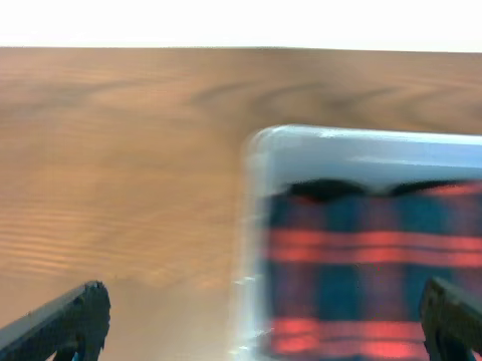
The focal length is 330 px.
1. Is the arm lined up on the container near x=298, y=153, give or take 3 cm?
No.
